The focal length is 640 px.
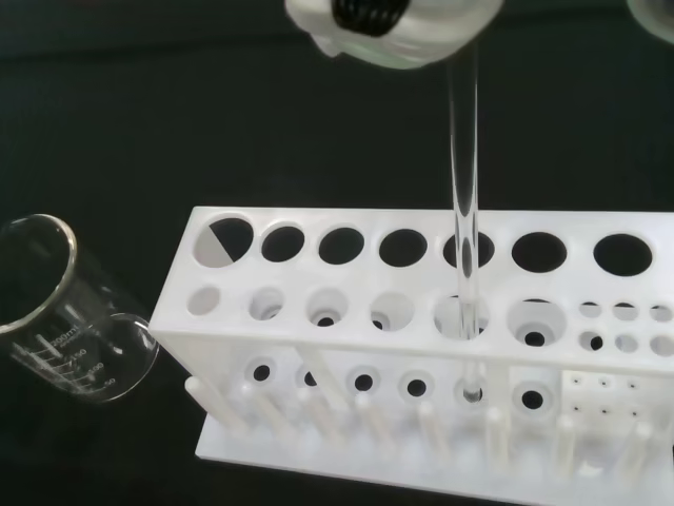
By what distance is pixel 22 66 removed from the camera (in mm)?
594

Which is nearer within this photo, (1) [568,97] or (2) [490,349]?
(2) [490,349]

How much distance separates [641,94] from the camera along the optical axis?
0.415 m

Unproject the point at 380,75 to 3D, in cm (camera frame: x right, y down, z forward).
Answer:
(3.0, -13.3, 47.9)

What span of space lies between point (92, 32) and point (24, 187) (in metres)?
0.184

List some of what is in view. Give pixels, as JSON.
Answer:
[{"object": "glass rod", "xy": [464, 211]}]

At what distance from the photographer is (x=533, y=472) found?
0.301 metres

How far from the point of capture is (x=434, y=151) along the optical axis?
427 mm

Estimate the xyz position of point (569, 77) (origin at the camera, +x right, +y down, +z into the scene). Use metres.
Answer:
(0.154, -0.119, 0.437)

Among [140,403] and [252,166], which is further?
[252,166]

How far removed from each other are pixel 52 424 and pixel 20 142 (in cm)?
26.1

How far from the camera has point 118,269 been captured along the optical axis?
16.98 inches

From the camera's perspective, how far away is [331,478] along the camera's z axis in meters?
0.325

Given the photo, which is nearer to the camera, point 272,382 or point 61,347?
point 61,347

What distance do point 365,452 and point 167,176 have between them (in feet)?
0.839

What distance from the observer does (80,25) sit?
0.611 m

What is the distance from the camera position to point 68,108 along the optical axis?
1.781ft

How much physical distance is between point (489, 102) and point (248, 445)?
0.272 m
